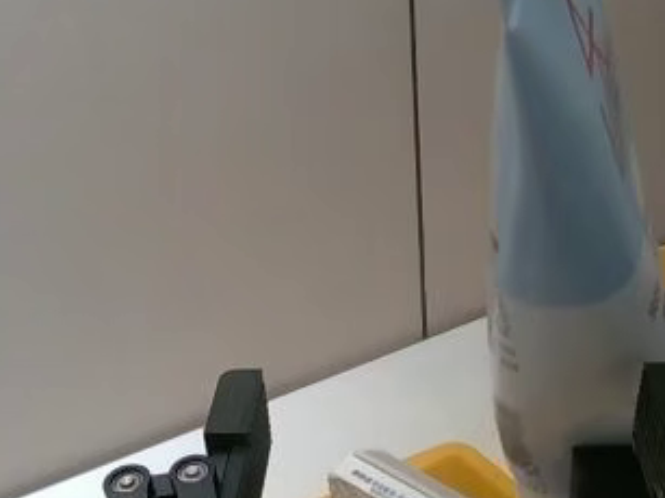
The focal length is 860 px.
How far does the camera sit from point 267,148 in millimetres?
561

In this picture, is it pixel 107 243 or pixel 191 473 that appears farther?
pixel 107 243

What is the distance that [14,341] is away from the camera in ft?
1.692

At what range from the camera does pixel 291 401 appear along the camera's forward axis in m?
0.638

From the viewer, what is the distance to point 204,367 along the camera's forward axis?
1.967 feet

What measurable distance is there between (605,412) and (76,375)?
420mm

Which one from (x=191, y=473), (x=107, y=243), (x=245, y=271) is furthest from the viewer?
(x=245, y=271)

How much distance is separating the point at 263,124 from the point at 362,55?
8.3 centimetres

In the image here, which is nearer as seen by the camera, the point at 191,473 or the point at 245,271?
the point at 191,473

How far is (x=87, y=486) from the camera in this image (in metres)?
0.566

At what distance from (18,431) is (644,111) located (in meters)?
0.562

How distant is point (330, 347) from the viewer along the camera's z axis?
0.658 m

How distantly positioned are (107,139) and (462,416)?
31.0cm

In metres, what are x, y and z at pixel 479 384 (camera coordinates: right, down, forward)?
(0.115, 0.105, 0.650)

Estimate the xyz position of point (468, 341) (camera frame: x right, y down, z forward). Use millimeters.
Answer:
(114, 77, 701)

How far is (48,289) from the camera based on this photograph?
1.692ft

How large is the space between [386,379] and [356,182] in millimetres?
157

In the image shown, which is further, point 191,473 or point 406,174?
point 406,174

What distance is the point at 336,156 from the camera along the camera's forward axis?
593 mm

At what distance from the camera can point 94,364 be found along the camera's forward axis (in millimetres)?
550

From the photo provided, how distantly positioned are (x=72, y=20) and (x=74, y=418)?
0.246m

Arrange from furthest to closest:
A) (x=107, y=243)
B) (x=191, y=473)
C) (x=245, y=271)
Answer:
(x=245, y=271) > (x=107, y=243) > (x=191, y=473)

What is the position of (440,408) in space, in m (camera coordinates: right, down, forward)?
(0.081, 0.119, 0.626)
